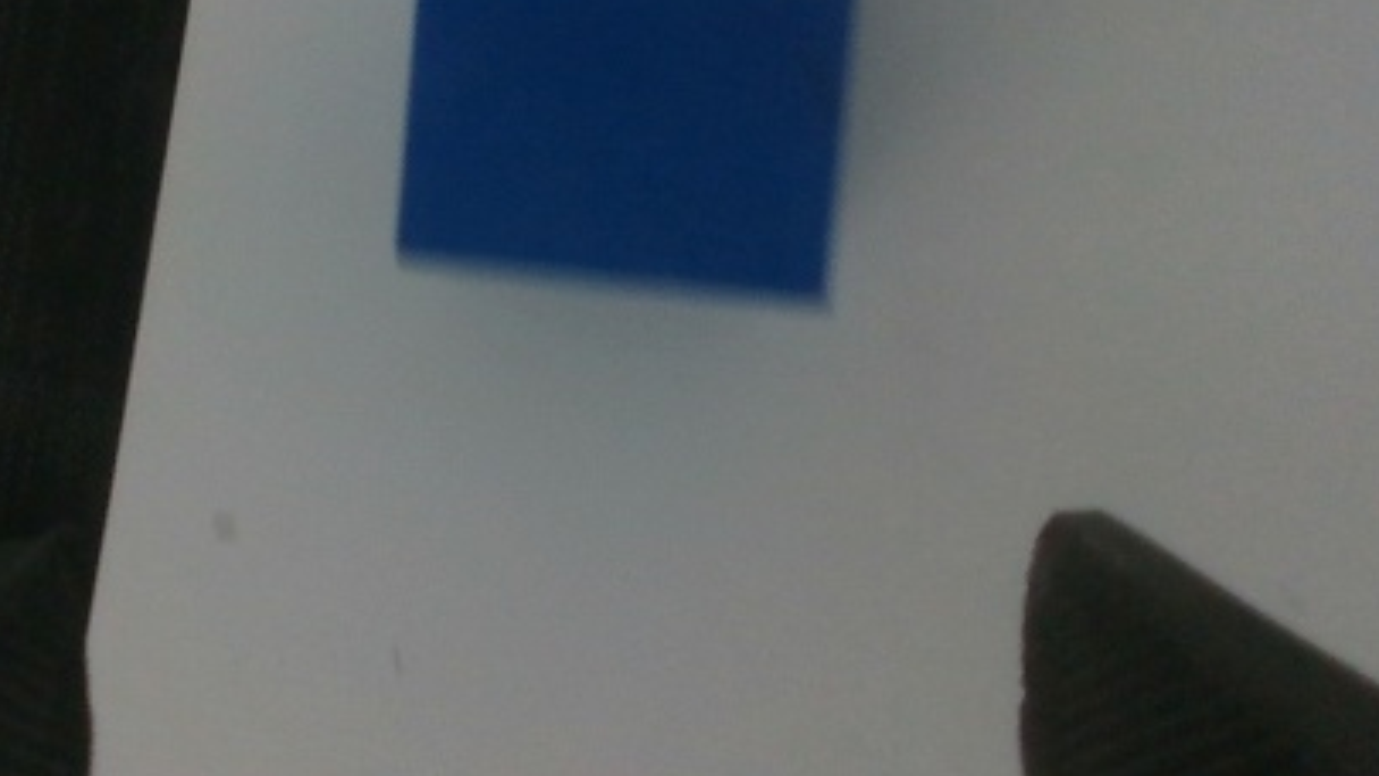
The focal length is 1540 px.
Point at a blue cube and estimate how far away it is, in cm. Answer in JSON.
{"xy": [631, 52], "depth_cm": 18.3}
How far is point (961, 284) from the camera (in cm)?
22.4
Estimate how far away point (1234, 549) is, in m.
0.224
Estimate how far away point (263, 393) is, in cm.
23.2
